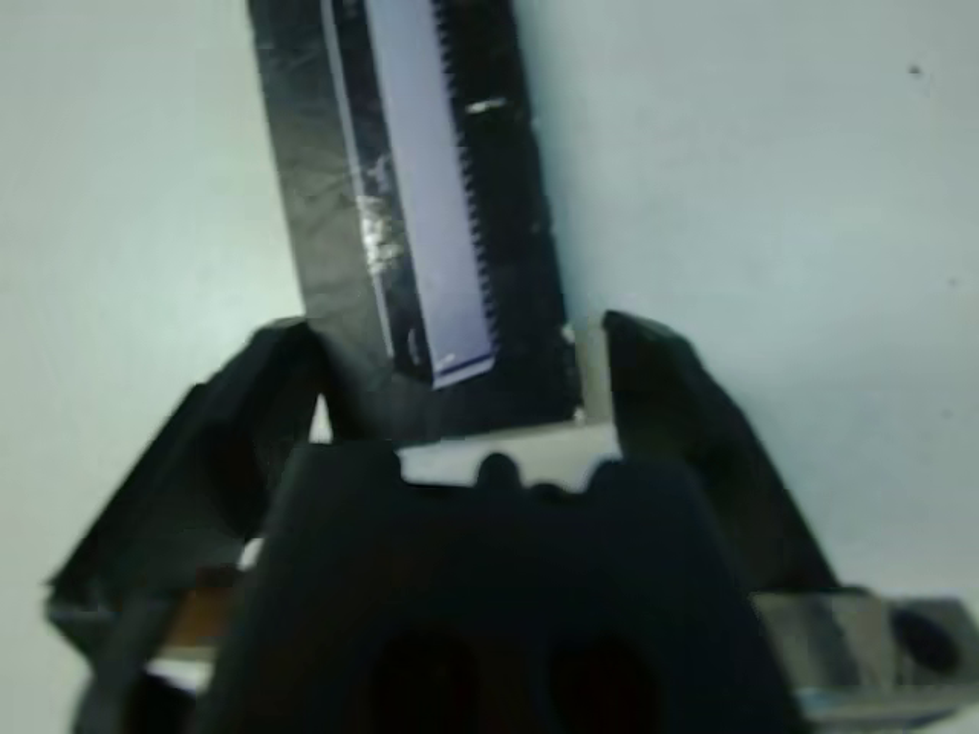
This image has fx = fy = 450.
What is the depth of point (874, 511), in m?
0.109
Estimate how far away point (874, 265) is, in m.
0.107
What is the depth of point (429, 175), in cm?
9.1
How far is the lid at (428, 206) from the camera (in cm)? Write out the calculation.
Real span ≈ 5.4 cm
Endpoints: (290, 231), (543, 187)
Apparent span = √((543 - 290)² + (231 - 187)²) = 257 px
Distance = focal length · real span / apparent span = 450 · 5.4 / 257 = 9.5 cm
